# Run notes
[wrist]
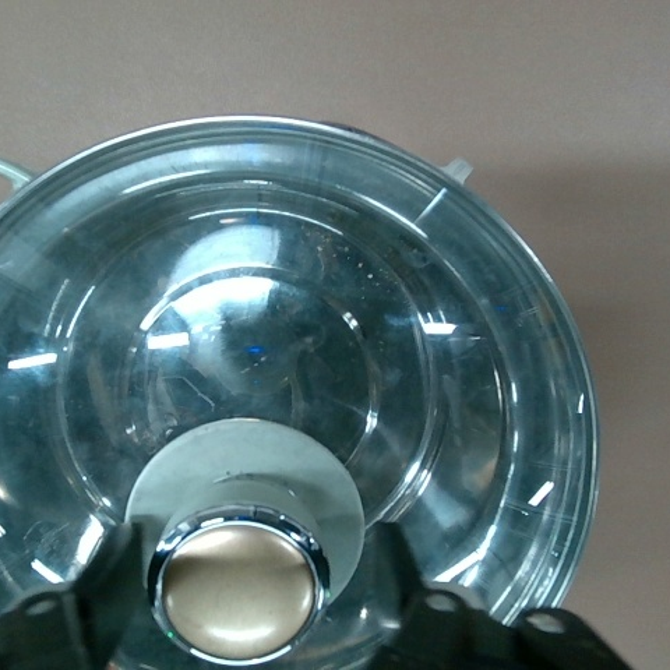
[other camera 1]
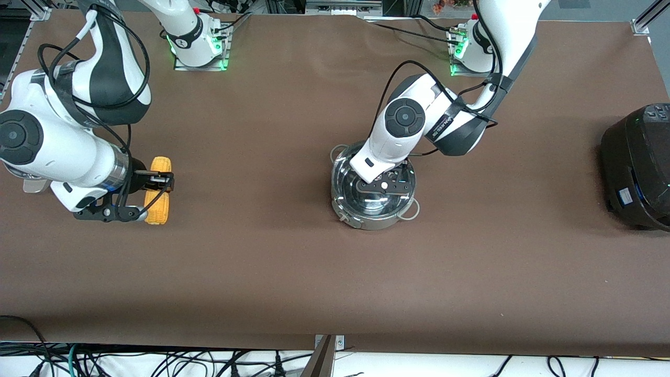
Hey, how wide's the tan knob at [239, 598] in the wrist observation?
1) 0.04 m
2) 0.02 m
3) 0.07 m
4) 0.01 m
1
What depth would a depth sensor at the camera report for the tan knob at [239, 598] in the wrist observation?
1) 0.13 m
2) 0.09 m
1
